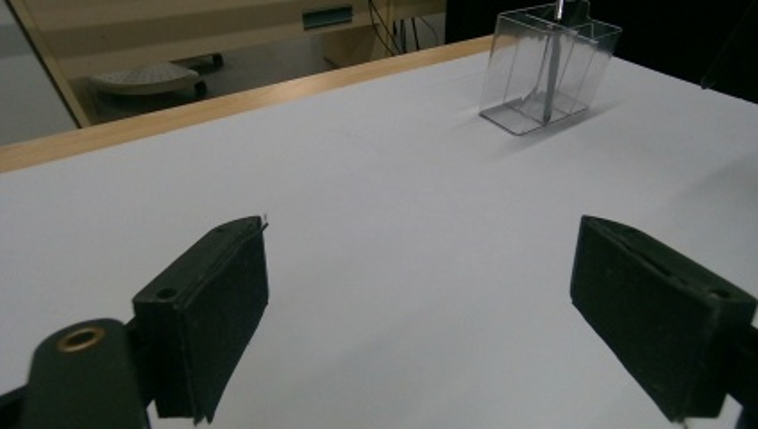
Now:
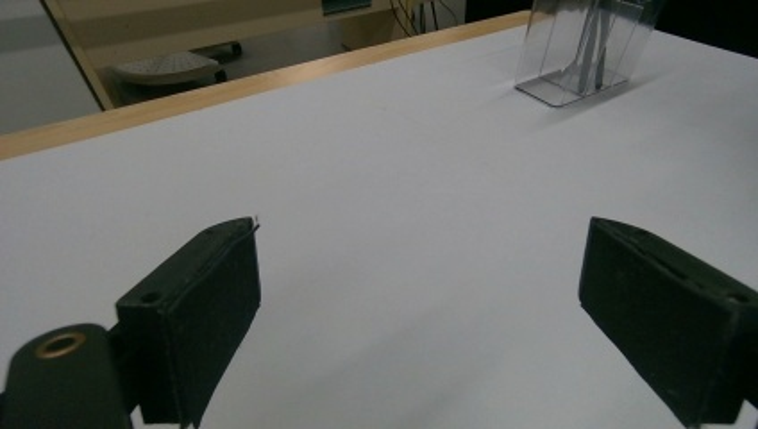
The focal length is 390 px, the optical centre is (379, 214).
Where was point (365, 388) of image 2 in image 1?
out of view
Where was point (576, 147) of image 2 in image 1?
[534, 176]
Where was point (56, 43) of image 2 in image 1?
[26, 53]
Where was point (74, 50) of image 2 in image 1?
[45, 60]
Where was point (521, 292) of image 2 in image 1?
[469, 327]
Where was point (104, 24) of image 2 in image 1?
[78, 34]
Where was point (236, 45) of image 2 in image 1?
[217, 56]
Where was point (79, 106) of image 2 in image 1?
[50, 117]
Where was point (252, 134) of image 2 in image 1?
[215, 160]
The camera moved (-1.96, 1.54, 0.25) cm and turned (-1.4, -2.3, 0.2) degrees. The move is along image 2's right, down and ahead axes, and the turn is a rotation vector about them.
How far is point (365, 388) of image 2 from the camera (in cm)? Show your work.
Match in image 1: out of view, so can't triangulate
Depth: about 18.3 cm
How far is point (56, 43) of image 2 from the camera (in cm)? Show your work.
Match in image 1: (26, 53)
Lens distortion: small
Corrected for the turn = (26, 53) rotated by (1.4, 2.3, -0.2) degrees = (50, 49)
Parallax in x = 50 - 56 = -6 px, too small to triangulate
Depth: about 108.0 cm
